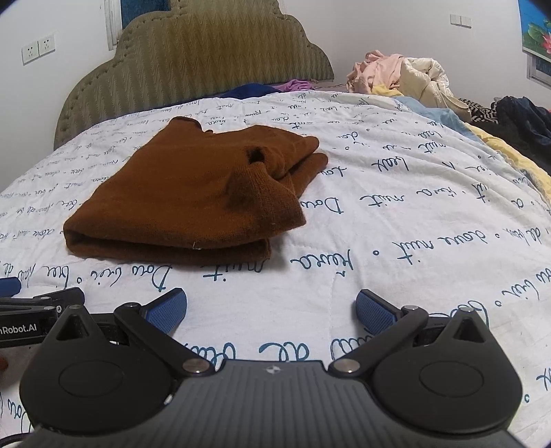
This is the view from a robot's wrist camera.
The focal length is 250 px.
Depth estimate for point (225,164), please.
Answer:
The camera is 21.7 cm from point (225,164).
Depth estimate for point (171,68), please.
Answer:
The camera is 105.1 cm from point (171,68).
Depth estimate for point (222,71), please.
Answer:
The camera is 127.0 cm from point (222,71).
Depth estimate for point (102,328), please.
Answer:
The camera is 7.3 cm from point (102,328).
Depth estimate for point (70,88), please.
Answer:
The camera is 76.0 cm from point (70,88).
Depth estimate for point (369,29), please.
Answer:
The camera is 152.5 cm from point (369,29).
